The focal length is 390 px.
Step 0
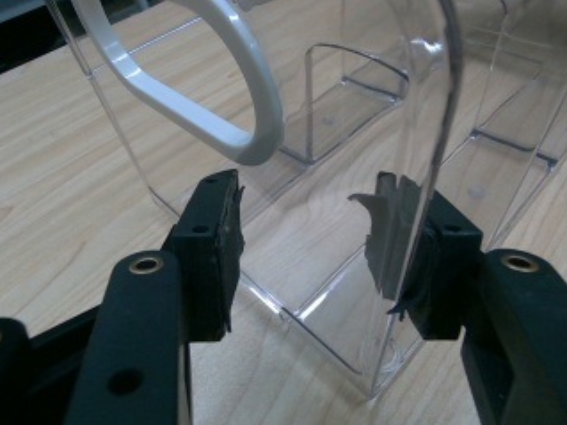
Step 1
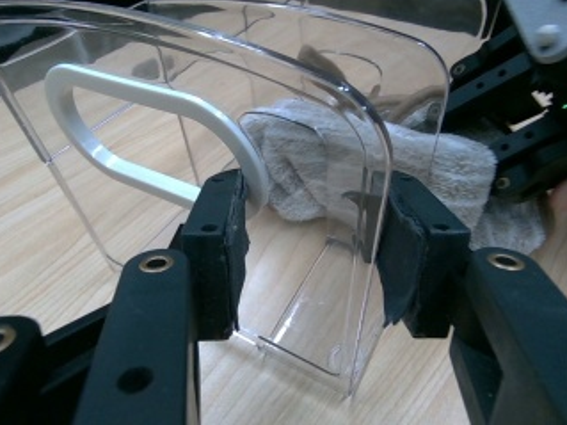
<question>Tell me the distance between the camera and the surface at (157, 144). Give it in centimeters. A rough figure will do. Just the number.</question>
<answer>31</answer>
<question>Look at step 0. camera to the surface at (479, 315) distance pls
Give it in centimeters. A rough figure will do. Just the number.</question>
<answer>8</answer>
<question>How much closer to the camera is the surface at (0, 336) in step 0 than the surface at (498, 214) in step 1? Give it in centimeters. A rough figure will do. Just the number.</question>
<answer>14</answer>
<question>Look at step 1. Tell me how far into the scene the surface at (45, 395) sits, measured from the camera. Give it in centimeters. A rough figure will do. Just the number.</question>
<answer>6</answer>
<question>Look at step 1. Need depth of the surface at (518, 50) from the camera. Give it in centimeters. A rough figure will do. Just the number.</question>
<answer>18</answer>
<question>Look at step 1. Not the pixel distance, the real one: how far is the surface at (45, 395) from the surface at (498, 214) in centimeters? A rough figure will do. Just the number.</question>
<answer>21</answer>
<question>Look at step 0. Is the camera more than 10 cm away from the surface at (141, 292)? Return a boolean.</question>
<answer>False</answer>
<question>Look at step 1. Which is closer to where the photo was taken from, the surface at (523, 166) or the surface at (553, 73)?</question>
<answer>surface at (553, 73)</answer>
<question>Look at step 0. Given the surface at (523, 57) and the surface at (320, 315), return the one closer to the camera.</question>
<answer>surface at (320, 315)</answer>
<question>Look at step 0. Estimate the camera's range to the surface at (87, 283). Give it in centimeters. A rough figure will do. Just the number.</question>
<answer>19</answer>
